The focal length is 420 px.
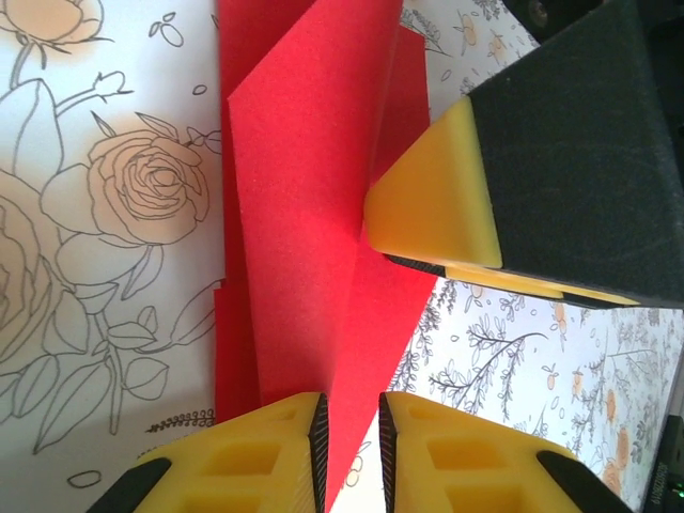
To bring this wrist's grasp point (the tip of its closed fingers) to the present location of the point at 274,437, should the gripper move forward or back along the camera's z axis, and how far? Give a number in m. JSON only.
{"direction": "back", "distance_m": 0.024}

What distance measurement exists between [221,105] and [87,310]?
0.058 metres

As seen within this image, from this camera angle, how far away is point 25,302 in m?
0.076

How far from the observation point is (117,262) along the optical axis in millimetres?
87

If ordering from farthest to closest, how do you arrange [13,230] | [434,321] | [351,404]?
[434,321] > [351,404] > [13,230]

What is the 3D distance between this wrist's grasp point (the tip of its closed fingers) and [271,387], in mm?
20

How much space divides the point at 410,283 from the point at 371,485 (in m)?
0.066

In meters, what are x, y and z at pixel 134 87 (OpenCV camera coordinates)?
(-0.047, -0.038, 0.093)

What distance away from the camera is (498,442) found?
0.218ft

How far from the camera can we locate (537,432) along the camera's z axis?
211 mm

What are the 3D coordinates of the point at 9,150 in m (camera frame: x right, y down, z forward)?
(-0.062, -0.020, 0.076)

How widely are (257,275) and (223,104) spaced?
4.5cm

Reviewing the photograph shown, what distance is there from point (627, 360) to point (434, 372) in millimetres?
263

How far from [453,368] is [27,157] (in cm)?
15.0

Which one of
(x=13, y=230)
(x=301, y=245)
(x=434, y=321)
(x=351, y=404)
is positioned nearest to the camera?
(x=13, y=230)

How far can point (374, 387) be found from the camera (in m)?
0.130

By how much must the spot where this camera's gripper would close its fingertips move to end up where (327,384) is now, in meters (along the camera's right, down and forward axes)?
(-0.006, -0.002, 0.012)

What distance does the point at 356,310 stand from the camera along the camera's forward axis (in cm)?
12.5

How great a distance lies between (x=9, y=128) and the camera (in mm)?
77

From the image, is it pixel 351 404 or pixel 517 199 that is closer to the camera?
pixel 517 199

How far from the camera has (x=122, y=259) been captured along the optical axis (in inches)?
3.45

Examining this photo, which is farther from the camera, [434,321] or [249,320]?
[434,321]

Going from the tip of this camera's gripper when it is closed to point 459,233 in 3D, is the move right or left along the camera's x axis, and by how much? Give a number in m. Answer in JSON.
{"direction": "right", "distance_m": 0.021}

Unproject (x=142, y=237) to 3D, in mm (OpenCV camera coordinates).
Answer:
(-45, -4, 91)

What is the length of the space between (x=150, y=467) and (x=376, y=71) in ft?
0.330

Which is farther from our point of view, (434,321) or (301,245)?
(434,321)

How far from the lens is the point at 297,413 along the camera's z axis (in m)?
0.079
